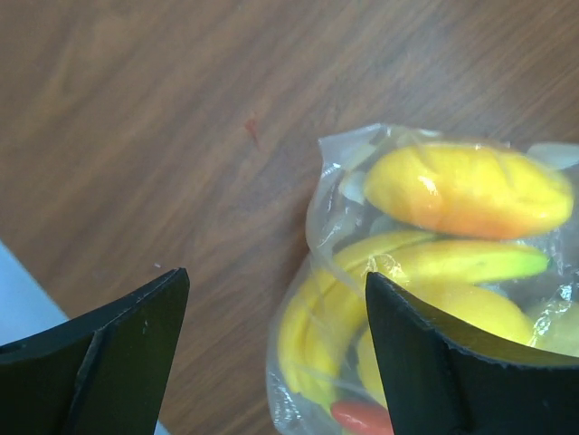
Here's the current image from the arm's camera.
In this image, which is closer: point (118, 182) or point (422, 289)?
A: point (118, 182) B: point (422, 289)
B: point (422, 289)
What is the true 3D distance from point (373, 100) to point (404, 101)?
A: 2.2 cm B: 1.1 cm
A: 2.2 cm
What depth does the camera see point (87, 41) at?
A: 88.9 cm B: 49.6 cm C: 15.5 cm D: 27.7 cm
D: 27.7 cm
